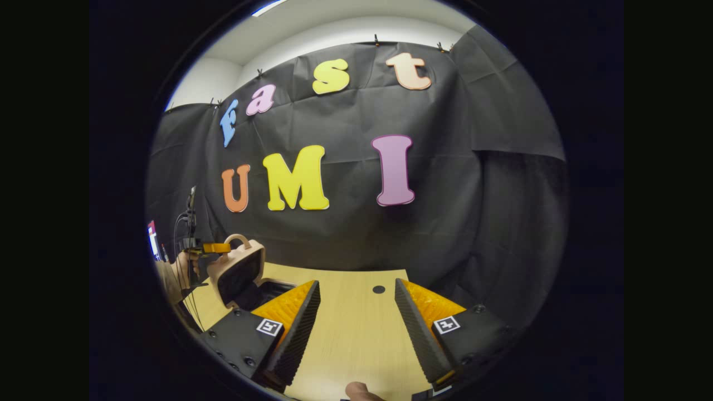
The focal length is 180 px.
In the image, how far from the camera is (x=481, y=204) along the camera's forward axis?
756 millimetres

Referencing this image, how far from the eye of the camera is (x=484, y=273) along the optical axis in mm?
745

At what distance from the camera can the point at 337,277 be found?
856 millimetres

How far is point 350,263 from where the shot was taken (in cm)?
88.6

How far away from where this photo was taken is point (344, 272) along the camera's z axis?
0.89 metres

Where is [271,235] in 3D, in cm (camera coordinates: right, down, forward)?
(-46.3, 11.6, 92.8)

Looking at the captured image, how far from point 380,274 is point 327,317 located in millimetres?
364

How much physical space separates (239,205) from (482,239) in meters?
1.37

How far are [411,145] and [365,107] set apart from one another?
0.28 meters

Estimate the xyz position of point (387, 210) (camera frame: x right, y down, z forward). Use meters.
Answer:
(0.137, -0.032, 0.783)

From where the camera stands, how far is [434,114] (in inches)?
24.91

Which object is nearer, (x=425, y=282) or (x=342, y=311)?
(x=342, y=311)

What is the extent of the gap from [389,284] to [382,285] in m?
0.03

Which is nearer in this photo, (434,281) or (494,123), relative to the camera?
(494,123)

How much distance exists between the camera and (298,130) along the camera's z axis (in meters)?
0.75

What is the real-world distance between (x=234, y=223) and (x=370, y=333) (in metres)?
1.03

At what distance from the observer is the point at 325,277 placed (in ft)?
2.81

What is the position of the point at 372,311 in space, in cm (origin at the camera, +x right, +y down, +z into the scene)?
(6.6, 40.8, 61.5)

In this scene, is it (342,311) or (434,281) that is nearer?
(342,311)

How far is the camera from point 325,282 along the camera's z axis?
808 millimetres

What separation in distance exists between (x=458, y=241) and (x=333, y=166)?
0.71 m
